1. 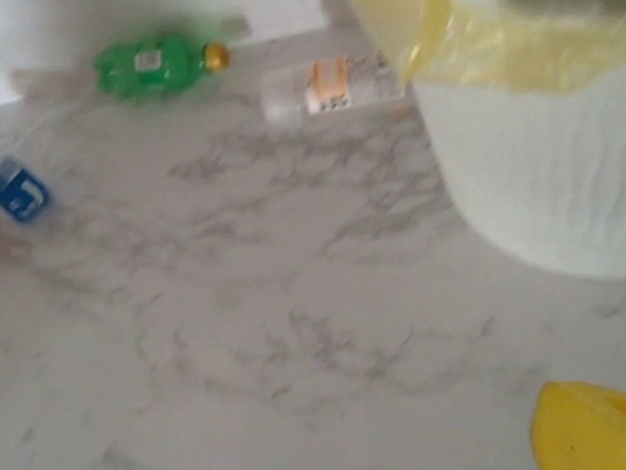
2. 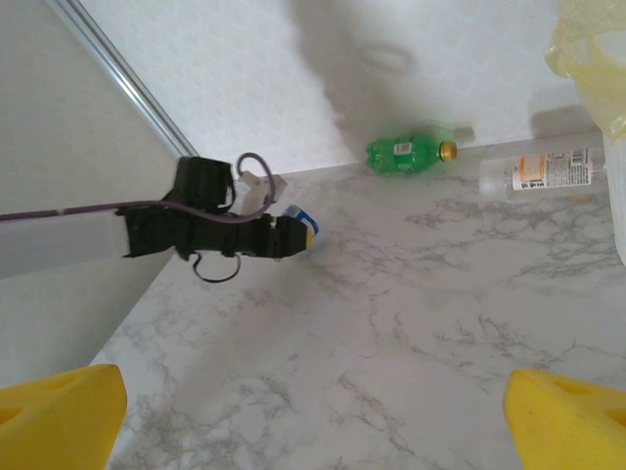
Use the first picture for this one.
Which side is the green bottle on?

Left

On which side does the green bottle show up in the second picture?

Right

